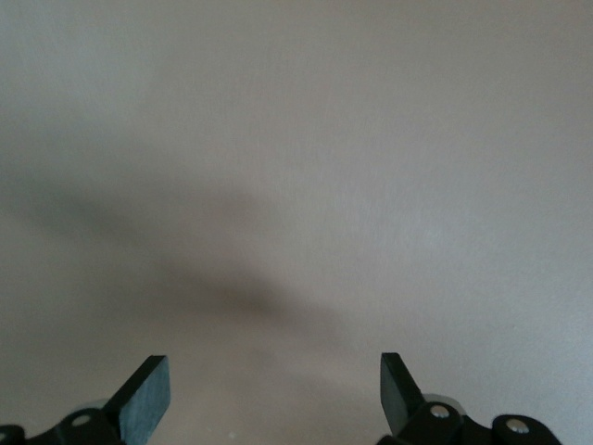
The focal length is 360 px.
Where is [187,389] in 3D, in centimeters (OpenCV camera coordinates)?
(-7.1, 10.3, 22.6)

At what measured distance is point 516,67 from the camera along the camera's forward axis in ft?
0.744

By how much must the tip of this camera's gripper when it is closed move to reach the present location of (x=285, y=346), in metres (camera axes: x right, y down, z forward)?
(0.002, 0.014, 0.065)

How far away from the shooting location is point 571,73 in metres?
0.231

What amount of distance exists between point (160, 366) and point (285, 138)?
0.141m

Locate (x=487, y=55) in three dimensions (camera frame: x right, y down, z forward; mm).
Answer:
(119, -108, 224)

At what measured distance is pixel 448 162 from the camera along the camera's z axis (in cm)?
22.9

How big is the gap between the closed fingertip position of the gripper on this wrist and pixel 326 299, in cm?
7.2

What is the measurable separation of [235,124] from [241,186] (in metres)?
0.037

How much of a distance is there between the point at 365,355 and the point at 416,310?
45mm

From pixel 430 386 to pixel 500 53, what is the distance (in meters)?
0.222

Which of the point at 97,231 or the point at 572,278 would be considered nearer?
the point at 97,231

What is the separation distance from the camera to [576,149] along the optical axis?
0.773 ft

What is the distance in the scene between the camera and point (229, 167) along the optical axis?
8.52 inches

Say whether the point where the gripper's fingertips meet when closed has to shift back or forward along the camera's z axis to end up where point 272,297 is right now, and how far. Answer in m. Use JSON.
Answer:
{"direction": "forward", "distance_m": 0.062}

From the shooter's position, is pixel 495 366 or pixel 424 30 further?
pixel 495 366

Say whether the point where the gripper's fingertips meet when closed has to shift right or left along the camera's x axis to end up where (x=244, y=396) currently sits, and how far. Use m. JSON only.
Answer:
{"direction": "left", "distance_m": 0.025}

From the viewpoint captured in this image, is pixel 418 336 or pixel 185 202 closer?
pixel 185 202

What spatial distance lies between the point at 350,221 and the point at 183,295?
113 mm

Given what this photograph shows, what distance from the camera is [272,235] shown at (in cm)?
22.2

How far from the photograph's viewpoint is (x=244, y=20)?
20.9 centimetres

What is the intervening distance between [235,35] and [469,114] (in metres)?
0.152

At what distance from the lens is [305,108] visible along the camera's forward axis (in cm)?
21.7

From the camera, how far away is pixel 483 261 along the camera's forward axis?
23.7 cm

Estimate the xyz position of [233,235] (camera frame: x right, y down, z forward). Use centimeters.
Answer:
(-4.0, 0.6, 22.0)
